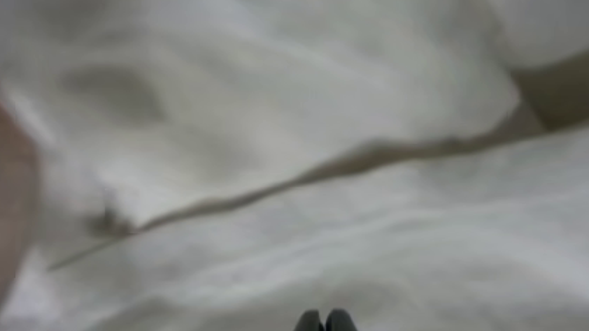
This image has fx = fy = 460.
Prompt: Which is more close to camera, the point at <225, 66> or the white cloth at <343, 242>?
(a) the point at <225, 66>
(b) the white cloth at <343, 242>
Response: a

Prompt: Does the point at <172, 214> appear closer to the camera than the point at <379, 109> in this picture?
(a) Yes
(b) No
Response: b

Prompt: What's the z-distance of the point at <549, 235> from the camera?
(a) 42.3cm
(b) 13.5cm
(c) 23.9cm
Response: b

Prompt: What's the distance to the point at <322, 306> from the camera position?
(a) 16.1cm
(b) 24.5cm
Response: a

